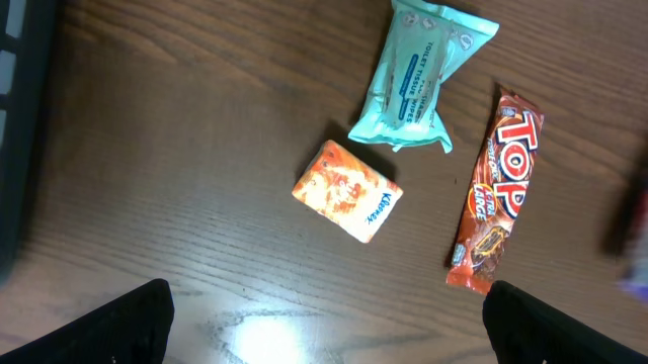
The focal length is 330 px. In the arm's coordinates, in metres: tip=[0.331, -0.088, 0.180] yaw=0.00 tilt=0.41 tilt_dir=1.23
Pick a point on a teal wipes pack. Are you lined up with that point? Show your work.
Teal wipes pack: at (437, 35)
Going straight down, the gripper lands at: (293, 206)
Error right in the image ≈ 0.104 m
Error up in the image ≈ 0.133 m
Image right, in the arm's axes = (cos(yaw), sin(yaw)) = (cos(0.00), sin(0.00)) = (1.000, 0.000)
Image up, in the arm's axes = (-sin(yaw), cos(yaw)) = (0.000, 1.000)
Move = error right × image right + error up × image up = 0.104 × (1.000, 0.000) + 0.133 × (0.000, 1.000) = (0.104, 0.133) m
Goal = tip + move = (0.331, -0.088) + (0.104, 0.133) = (0.435, 0.045) m
Distance to move = √(0.104² + 0.133²) = 0.169 m
Lined up (within 0.02 m)? 0.169 ≥ 0.02, so no
